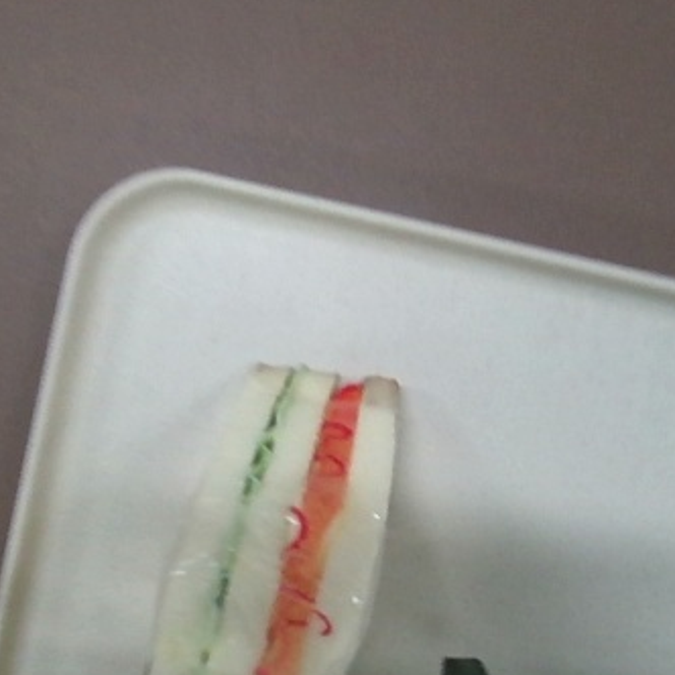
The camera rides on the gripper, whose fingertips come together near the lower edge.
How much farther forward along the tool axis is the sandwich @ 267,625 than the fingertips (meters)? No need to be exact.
Approx. 0.02 meters.
